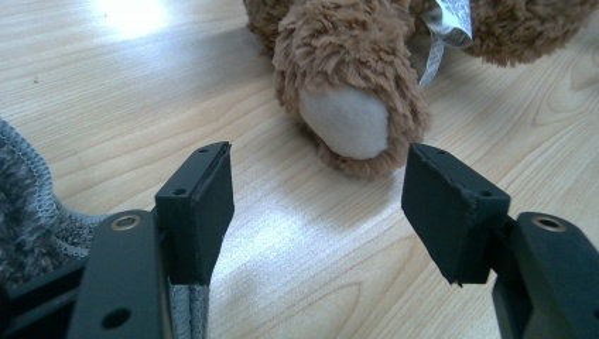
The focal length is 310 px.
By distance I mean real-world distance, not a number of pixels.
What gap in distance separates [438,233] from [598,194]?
17.9cm

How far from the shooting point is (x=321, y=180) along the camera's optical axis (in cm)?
17.2

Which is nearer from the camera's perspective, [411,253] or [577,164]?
[411,253]

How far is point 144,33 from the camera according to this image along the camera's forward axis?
0.228 m

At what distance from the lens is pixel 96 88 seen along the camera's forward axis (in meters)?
0.192

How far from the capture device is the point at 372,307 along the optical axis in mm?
137

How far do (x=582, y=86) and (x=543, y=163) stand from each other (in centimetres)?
11.3

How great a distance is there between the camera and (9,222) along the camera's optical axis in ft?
0.400

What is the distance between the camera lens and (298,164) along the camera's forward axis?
6.94 inches

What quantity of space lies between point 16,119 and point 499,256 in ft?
0.770

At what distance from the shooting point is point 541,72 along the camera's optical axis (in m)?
0.259

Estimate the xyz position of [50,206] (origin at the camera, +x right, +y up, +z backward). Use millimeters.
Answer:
(-98, -15, -120)

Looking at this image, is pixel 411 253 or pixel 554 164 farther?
pixel 554 164

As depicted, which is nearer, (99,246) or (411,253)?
(99,246)

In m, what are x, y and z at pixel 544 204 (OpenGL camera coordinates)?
(0.145, -0.020, -0.180)

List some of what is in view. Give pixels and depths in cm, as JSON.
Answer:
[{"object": "folded ribbon", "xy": [452, 17], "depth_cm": 15.1}, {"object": "cream sole", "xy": [346, 122], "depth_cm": 14.5}]

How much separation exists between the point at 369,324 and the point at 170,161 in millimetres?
129

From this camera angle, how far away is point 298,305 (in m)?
0.134
